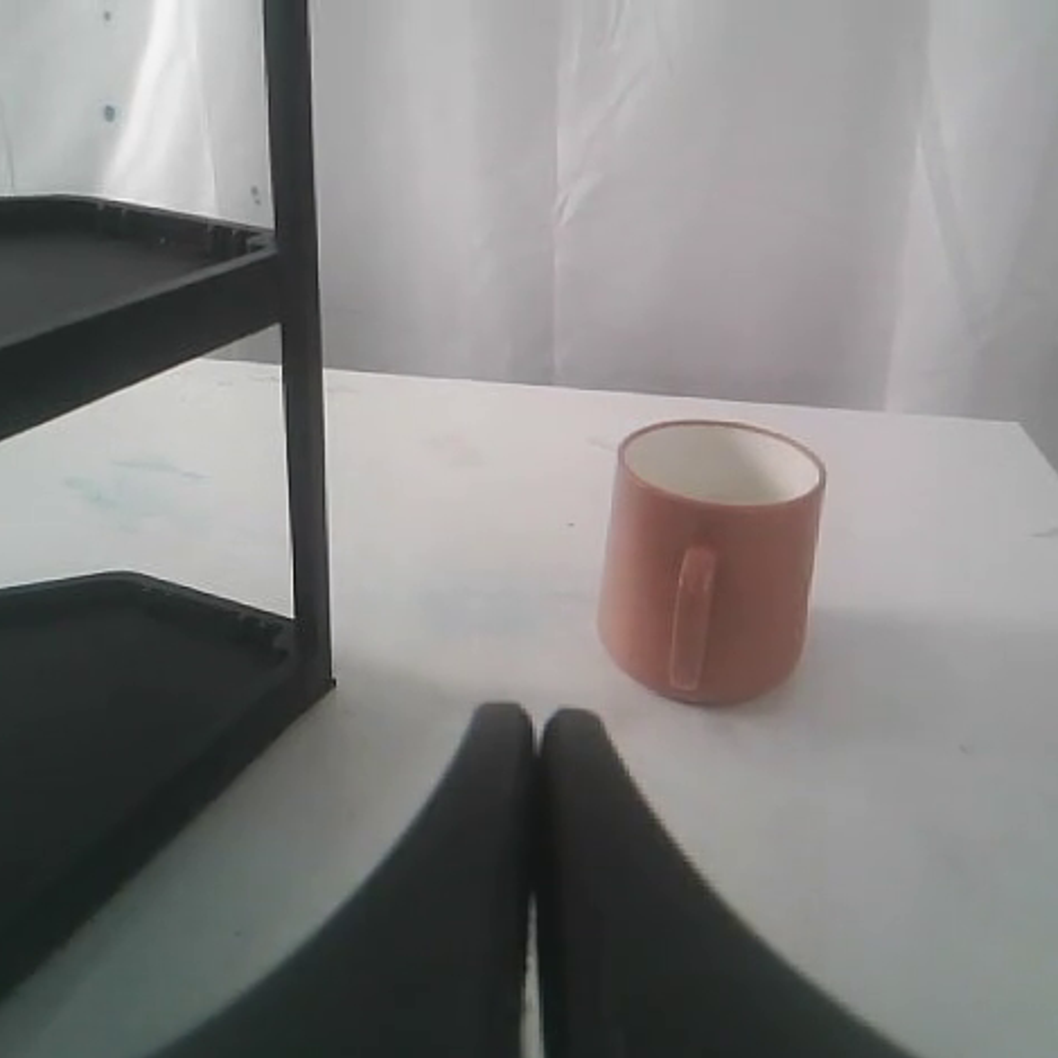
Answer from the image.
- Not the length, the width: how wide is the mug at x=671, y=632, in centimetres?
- Looks like 8 centimetres.
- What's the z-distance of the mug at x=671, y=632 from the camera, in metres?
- It's roughly 0.42 metres from the lens.
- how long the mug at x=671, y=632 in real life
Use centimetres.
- Best guess, 12 centimetres.
